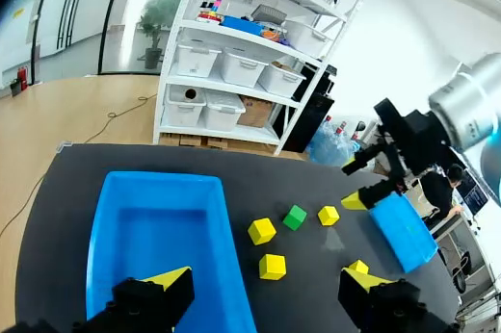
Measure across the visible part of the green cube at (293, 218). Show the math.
Actual span: about 4.4 cm
Endpoints: (288, 227), (301, 208)
Span in the image = sqrt((301 - 288)^2 + (227 - 208)^2) = 23 px
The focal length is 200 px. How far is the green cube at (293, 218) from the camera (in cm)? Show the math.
Depth = focal length * actual span / span in the image = 200 * 4.4 / 23 = 38.3 cm
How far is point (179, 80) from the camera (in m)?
1.079
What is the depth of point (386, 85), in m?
2.120
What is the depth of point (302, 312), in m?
0.273
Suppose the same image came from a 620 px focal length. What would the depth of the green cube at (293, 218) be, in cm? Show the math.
Depth = focal length * actual span / span in the image = 620 * 4.4 / 23 = 118.6 cm
